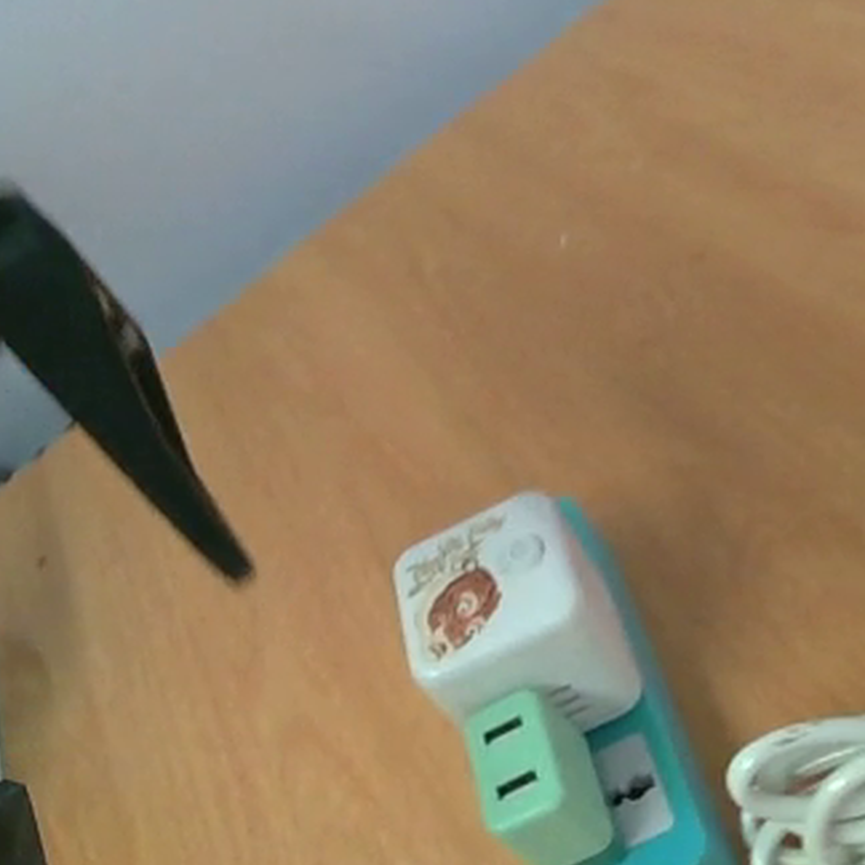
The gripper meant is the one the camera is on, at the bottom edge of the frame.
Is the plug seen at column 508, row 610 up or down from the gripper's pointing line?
down
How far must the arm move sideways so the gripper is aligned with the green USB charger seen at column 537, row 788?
0.5 centimetres to the right
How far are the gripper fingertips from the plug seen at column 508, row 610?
about 20.9 centimetres
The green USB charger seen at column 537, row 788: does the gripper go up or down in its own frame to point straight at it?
down
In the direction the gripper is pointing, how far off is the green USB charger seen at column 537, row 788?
about 14.5 centimetres
